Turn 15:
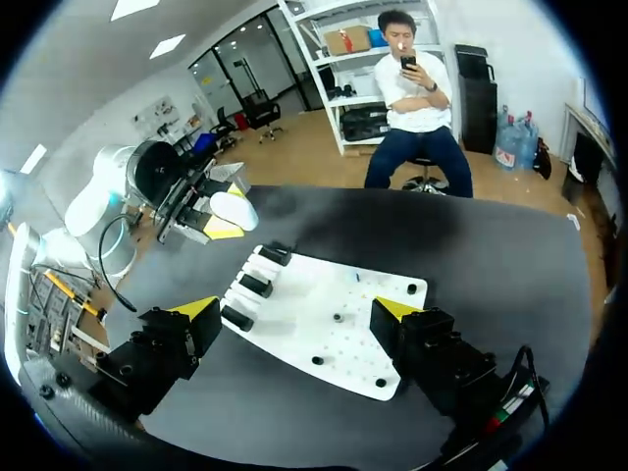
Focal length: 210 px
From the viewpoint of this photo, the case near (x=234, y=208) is 0.20 m away.
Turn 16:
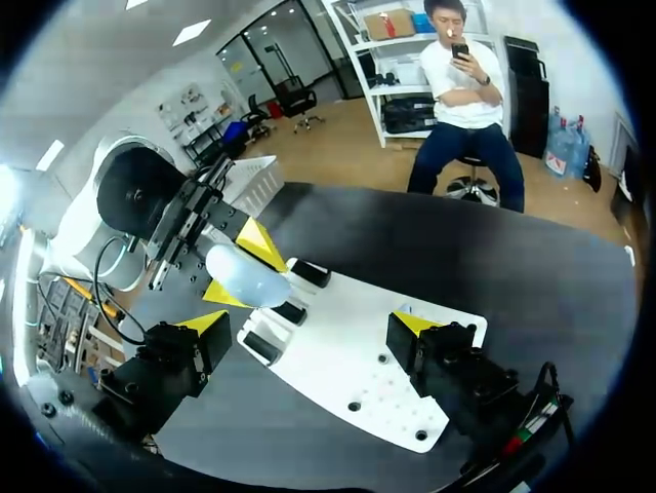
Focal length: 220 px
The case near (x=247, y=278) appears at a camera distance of 0.12 m.
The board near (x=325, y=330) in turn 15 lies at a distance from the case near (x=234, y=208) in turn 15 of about 0.18 m.
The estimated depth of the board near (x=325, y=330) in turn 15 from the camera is 0.24 m.
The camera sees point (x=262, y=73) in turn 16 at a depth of 3.50 m.
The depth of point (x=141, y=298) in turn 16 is 0.50 m.
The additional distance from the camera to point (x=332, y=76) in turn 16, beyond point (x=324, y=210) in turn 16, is 3.11 m.
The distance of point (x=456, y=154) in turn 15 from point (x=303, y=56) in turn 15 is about 3.37 m.
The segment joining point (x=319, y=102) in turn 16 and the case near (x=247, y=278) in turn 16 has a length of 4.58 m.
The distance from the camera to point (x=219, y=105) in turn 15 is 3.94 m.
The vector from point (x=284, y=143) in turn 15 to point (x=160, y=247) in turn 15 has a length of 2.62 m.
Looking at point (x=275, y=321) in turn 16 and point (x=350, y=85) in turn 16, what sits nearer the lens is point (x=275, y=321) in turn 16.
